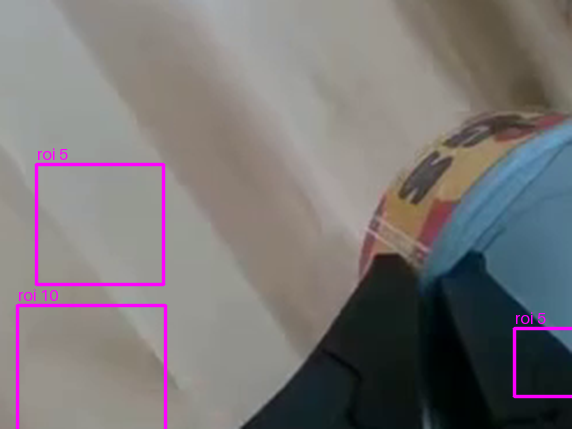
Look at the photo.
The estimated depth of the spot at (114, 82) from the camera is 0.273 m.
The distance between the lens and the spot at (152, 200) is 0.283 m.
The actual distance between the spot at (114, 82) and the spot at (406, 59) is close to 0.115 m.
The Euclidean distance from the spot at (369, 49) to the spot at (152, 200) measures 0.103 m.
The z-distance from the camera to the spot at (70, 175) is 0.274 m.
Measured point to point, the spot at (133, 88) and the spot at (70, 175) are 0.038 m apart.
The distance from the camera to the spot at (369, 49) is 0.296 m.
